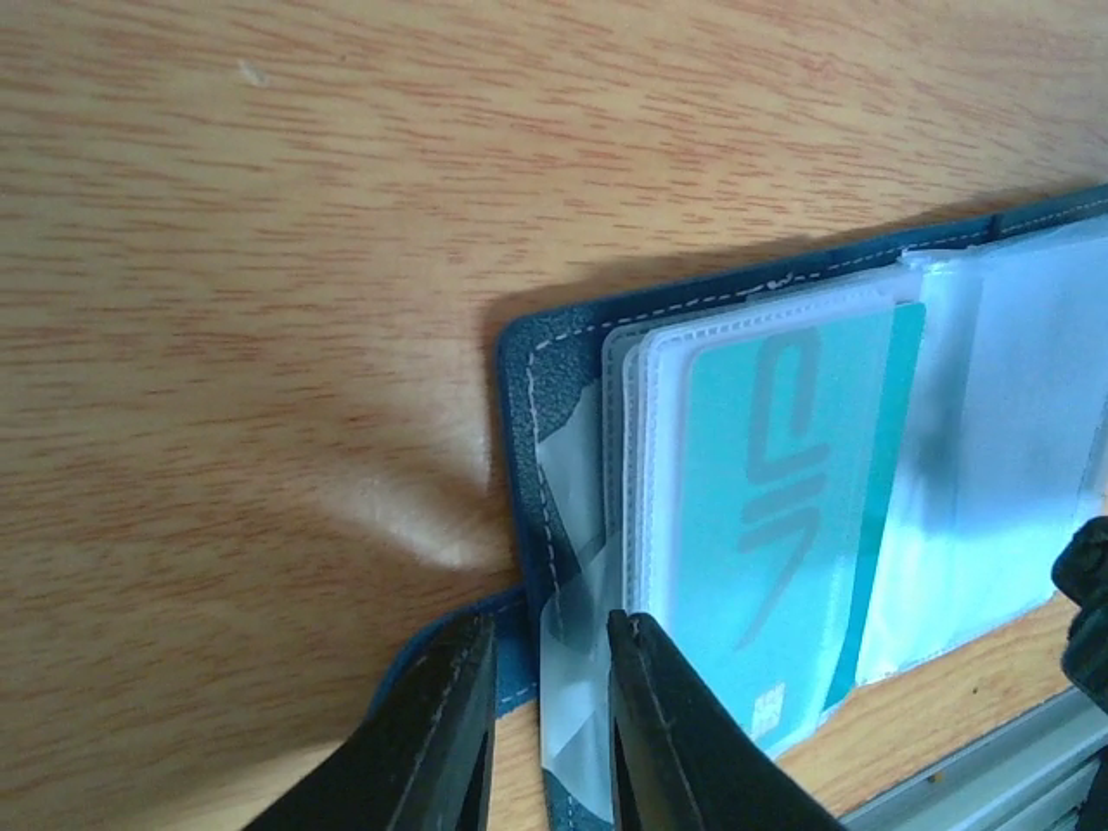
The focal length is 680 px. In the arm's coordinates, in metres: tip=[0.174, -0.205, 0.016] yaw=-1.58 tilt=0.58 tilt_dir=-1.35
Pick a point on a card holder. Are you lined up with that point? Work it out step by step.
Card holder: at (523, 433)
Going straight down, the gripper lands at: (536, 632)
Offset right in the picture ≈ -0.001 m
Offset up in the picture ≈ 0.031 m
Picture right, in the arm's axes = (cos(yaw), sin(yaw)) = (cos(-1.58), sin(-1.58)) = (-0.009, -1.000)
Picture up, in the arm's axes = (-sin(yaw), cos(yaw)) = (1.000, -0.009)
Move = offset right * picture right + offset up * picture up = -0.001 * (-0.009, -1.000) + 0.031 * (1.000, -0.009) = (0.031, 0.001) m
New position = tip + move = (0.174, -0.205) + (0.031, 0.001) = (0.205, -0.204) m
Distance to move = sqrt(0.031^2 + 0.001^2) = 0.031 m
Lined up (within 0.02 m)? 0.031 >= 0.02, so no
